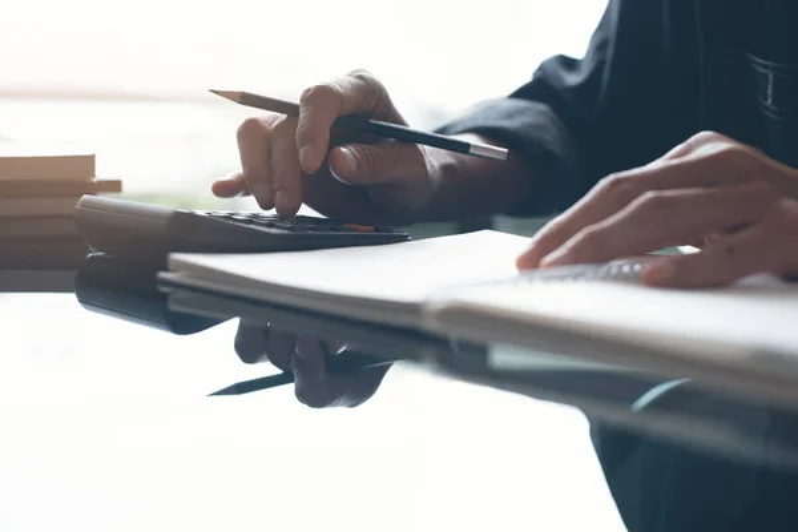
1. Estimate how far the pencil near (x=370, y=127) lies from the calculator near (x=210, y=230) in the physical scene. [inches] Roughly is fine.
Approximately 6 inches.
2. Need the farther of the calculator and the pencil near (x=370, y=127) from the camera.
The pencil.
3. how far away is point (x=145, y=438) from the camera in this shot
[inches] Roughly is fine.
Approximately 20 inches.
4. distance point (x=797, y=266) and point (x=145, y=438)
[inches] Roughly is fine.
Approximately 11 inches.
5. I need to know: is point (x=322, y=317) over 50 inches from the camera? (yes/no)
No.
